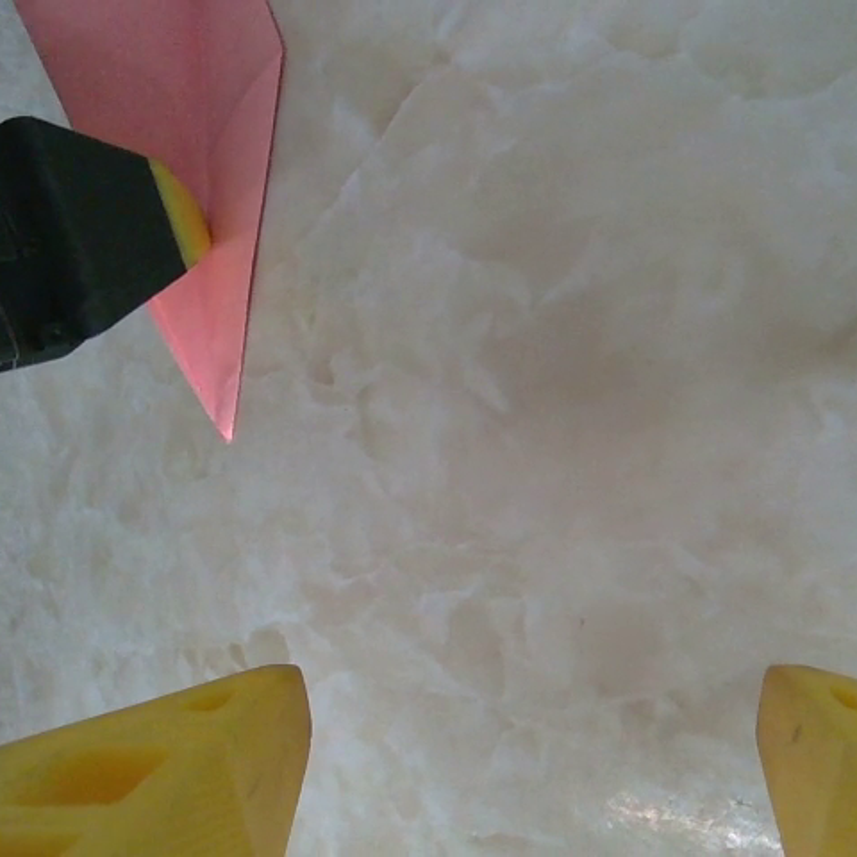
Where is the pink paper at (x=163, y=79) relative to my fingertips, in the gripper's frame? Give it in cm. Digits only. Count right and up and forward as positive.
-14.3, 8.0, 23.7
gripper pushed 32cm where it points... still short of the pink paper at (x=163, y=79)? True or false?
False.
